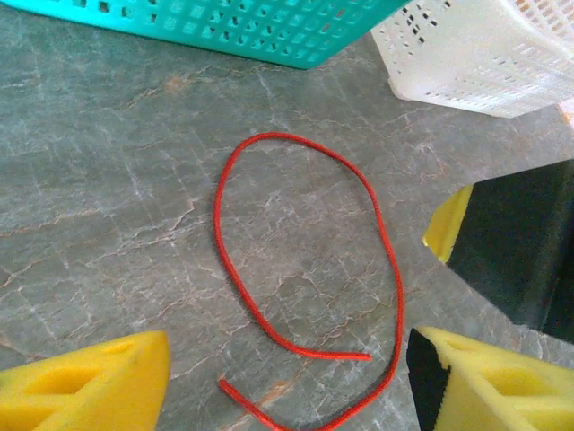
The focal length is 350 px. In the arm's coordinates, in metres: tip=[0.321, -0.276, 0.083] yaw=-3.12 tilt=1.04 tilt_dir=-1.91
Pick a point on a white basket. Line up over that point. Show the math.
White basket: at (495, 57)
Where the gripper would land: (204, 368)
Offset right in the image ≈ 0.153 m
Offset up in the image ≈ 0.190 m
Image right, in the arm's axes = (cos(yaw), sin(yaw)) = (cos(-3.12), sin(-3.12)) = (-1.000, -0.022)
Image up, in the arm's axes = (-sin(yaw), cos(yaw)) = (0.022, -1.000)
Move = offset right × image right + offset up × image up = 0.153 × (-1.000, -0.022) + 0.190 × (0.022, -1.000) = (-0.149, -0.193) m
New position = tip + move = (0.321, -0.276) + (-0.149, -0.193) = (0.172, -0.469) m
Distance to move = √((-0.149)² + (-0.193)²) = 0.244 m
Lined up already (within 0.02 m)? 0.244 ≥ 0.02, so no
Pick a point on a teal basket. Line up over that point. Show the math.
Teal basket: at (296, 33)
Where the gripper would land: (204, 368)
Offset right in the image ≈ 0.023 m
Offset up in the image ≈ 0.181 m
Image right, in the arm's axes = (cos(yaw), sin(yaw)) = (cos(-3.12), sin(-3.12)) = (-1.000, -0.022)
Image up, in the arm's axes = (-sin(yaw), cos(yaw)) = (0.022, -1.000)
Move = offset right × image right + offset up × image up = 0.023 × (-1.000, -0.022) + 0.181 × (0.022, -1.000) = (-0.019, -0.182) m
New position = tip + move = (0.321, -0.276) + (-0.019, -0.182) = (0.302, -0.458) m
Distance to move = √((-0.019)² + (-0.182)²) = 0.183 m
Lined up already (within 0.02 m)? 0.183 ≥ 0.02, so no
